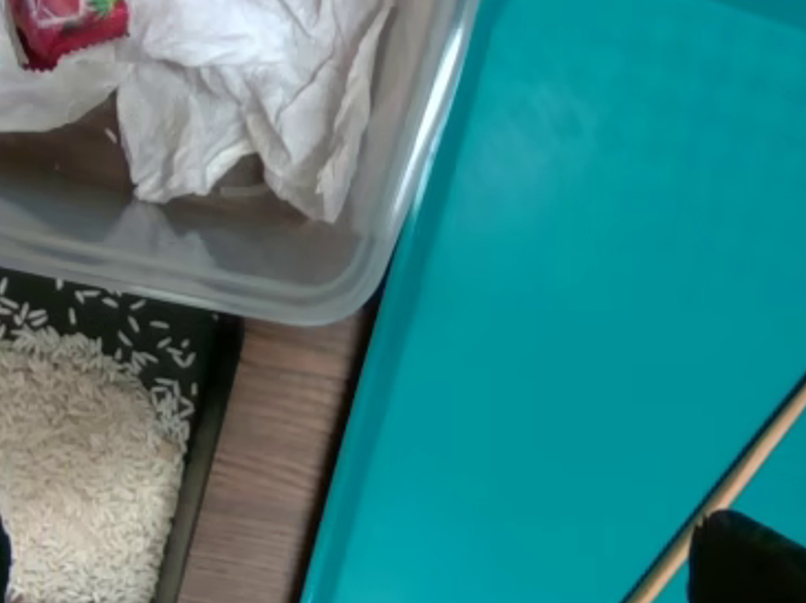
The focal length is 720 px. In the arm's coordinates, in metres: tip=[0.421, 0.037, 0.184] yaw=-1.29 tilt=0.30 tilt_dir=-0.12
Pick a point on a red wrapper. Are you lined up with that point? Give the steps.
Red wrapper: at (69, 9)
Where the gripper would land: (291, 287)
Error right in the image ~ -0.070 m
Error up in the image ~ 0.094 m
Image right, in the arm's axes = (cos(yaw), sin(yaw)) = (cos(-1.29), sin(-1.29)) = (0.277, -0.961)
Image up, in the arm's axes = (-sin(yaw), cos(yaw)) = (0.961, 0.277)
Move = error right * image right + error up * image up = -0.070 * (0.277, -0.961) + 0.094 * (0.961, 0.277) = (0.071, 0.093) m
Goal = tip + move = (0.421, 0.037) + (0.071, 0.093) = (0.492, 0.130) m
Distance to move = sqrt(0.071**2 + 0.093**2) = 0.117 m
Lined up (within 0.02 m)? 0.117 >= 0.02, so no
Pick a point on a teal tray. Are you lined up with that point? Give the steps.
Teal tray: at (738, 185)
Where the gripper would land: (291, 287)
Error right in the image ~ 0.180 m
Error up in the image ~ 0.041 m
Image right, in the arm's axes = (cos(yaw), sin(yaw)) = (cos(-1.29), sin(-1.29)) = (0.277, -0.961)
Image up, in the arm's axes = (-sin(yaw), cos(yaw)) = (0.961, 0.277)
Move = error right * image right + error up * image up = 0.180 * (0.277, -0.961) + 0.041 * (0.961, 0.277) = (0.089, -0.162) m
Goal = tip + move = (0.421, 0.037) + (0.089, -0.162) = (0.510, -0.125) m
Distance to move = sqrt(0.089**2 + (-0.162)**2) = 0.185 m
Lined up (within 0.02 m)? 0.185 >= 0.02, so no
